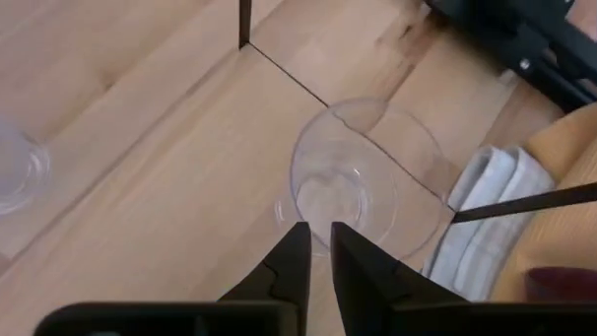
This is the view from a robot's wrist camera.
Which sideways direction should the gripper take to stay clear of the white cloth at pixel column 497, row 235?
left
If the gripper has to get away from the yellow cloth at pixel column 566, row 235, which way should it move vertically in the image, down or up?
up
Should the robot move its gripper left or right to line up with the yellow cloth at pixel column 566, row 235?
right
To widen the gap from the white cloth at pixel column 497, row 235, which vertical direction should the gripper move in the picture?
up
